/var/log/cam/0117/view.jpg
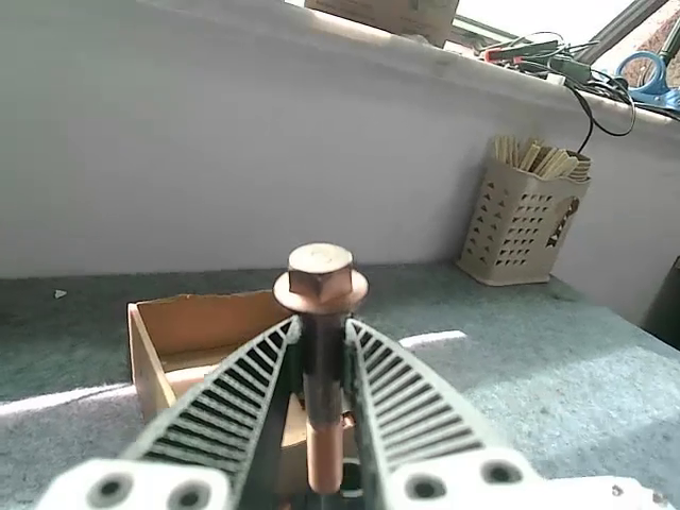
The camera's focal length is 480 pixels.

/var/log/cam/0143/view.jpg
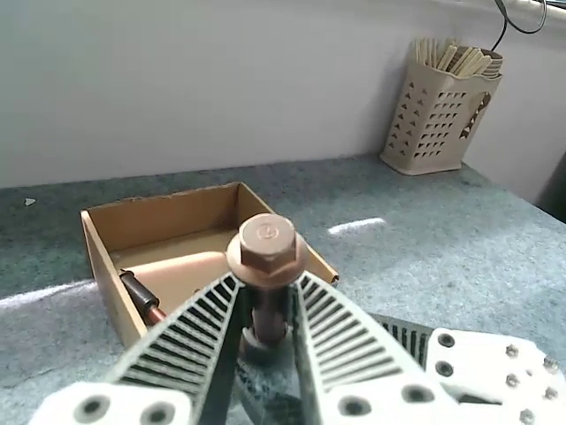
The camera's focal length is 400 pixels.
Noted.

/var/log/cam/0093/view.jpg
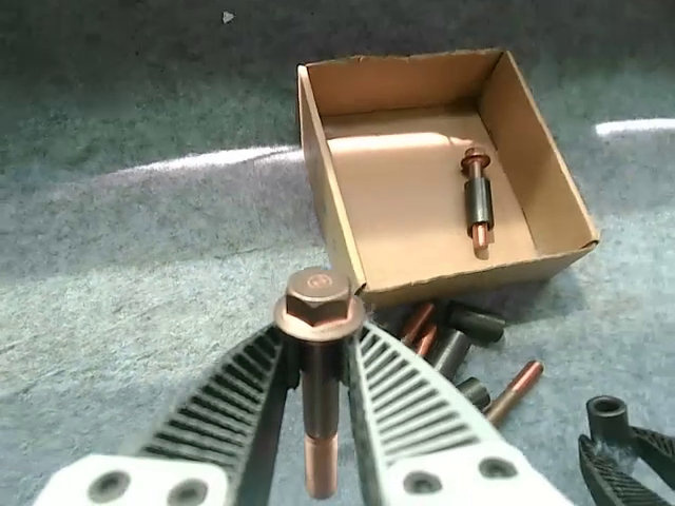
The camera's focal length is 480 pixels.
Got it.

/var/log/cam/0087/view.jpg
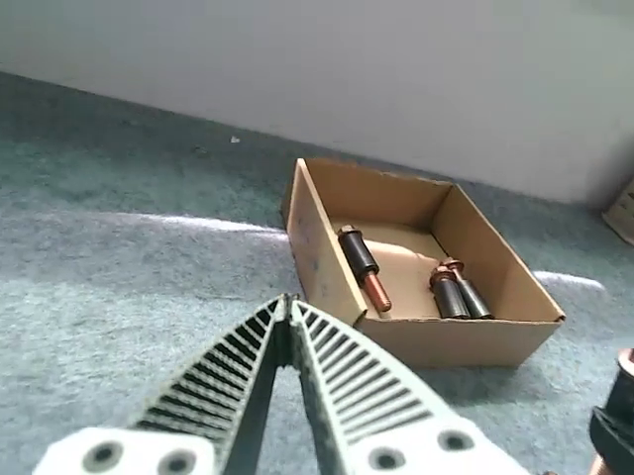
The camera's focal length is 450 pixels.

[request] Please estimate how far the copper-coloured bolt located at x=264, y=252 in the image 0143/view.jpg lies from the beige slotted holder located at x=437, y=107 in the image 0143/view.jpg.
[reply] Around 55.2 cm, point to point.
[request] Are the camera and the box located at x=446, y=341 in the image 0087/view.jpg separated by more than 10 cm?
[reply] Yep
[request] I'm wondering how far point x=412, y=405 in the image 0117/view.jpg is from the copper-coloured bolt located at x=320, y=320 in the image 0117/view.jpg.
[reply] Approximately 3.2 cm.
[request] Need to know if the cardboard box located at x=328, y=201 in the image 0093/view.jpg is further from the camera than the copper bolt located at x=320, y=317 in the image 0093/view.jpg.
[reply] Yep
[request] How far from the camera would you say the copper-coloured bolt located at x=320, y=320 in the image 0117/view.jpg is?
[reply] Maybe 11.6 cm.
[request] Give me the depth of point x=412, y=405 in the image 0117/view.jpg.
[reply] The depth is 9.4 cm.
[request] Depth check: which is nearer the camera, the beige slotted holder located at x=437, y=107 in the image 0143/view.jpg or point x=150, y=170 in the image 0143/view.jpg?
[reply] Should be point x=150, y=170 in the image 0143/view.jpg.
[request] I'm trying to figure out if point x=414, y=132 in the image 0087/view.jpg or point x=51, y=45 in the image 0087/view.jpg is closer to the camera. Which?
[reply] Point x=51, y=45 in the image 0087/view.jpg is nearer the lens.
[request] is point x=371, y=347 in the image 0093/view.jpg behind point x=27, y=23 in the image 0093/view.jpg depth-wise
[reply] Nope
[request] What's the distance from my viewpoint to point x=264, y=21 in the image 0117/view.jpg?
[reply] Roughly 42.2 cm.
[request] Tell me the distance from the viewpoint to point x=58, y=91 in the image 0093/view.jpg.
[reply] 33.3 cm.
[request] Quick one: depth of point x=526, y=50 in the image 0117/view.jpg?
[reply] It's 66.4 cm away.
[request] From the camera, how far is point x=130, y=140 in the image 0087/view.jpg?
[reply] Approximately 37.2 cm.
